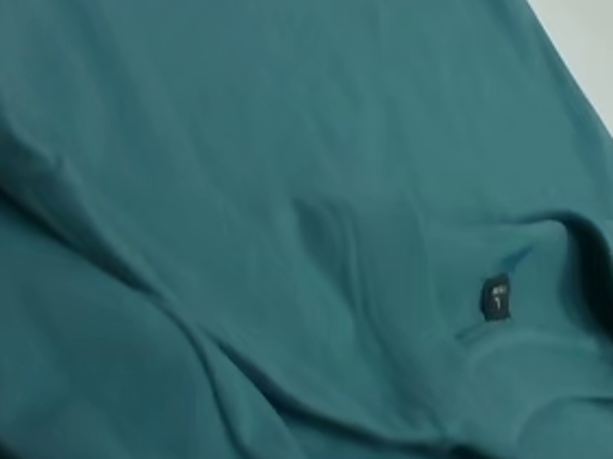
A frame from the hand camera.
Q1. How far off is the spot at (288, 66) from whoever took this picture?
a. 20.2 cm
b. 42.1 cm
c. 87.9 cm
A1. b. 42.1 cm

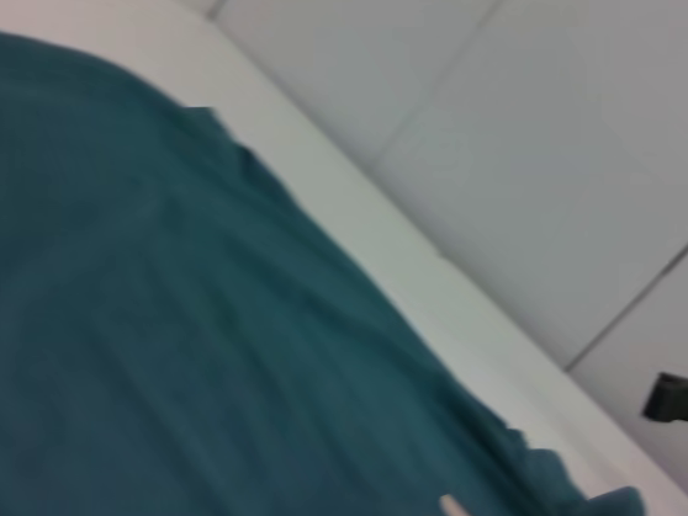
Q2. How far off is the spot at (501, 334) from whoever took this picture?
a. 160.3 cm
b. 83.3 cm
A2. b. 83.3 cm

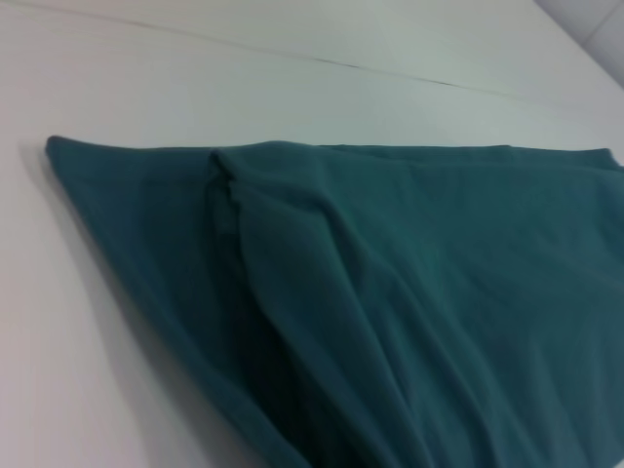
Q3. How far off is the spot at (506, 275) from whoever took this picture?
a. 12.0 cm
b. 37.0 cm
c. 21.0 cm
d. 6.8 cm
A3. b. 37.0 cm

